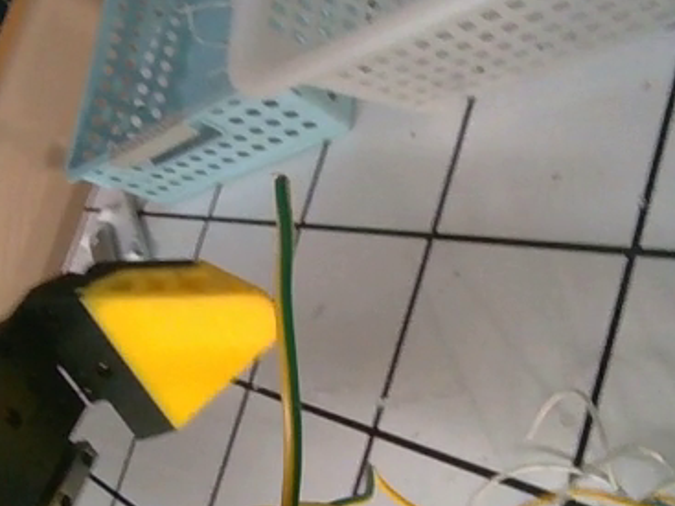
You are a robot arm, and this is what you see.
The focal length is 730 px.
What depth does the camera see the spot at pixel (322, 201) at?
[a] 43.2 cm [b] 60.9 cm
a

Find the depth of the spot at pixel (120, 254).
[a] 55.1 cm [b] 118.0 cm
a

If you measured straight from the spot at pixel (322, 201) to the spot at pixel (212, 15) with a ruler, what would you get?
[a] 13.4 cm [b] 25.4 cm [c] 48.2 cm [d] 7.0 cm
b

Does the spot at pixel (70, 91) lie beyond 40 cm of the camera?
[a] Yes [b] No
a

